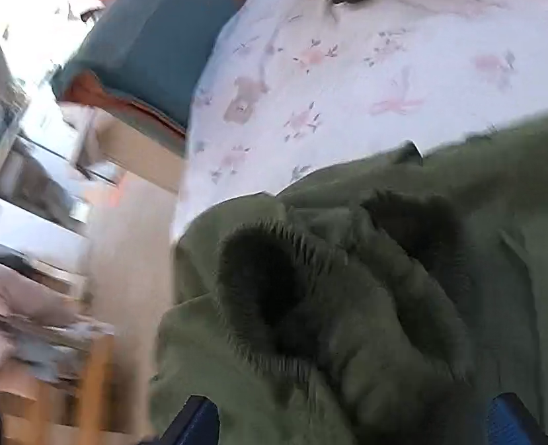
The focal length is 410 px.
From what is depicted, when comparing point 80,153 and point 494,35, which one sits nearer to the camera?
point 494,35

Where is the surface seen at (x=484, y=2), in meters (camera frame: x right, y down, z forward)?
(0.173, -0.210, 0.294)

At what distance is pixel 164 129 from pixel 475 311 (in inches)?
17.51

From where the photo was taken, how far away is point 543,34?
9.35 inches

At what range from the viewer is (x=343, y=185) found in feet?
0.806

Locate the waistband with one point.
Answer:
[343,315]

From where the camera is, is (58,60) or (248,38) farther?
(58,60)

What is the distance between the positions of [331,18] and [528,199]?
352mm

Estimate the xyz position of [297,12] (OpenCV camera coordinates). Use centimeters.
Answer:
(1.8, -28.5, 49.8)

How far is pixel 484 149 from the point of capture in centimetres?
19.6

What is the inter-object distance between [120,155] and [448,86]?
2.541ft

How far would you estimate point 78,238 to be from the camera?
92.63 inches

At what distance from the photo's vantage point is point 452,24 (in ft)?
1.017

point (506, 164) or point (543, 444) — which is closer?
point (543, 444)

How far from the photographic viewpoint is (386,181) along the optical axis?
9.01 inches

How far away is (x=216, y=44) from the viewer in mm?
604

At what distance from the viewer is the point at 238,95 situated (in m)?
0.483

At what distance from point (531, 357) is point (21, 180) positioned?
272.6 cm
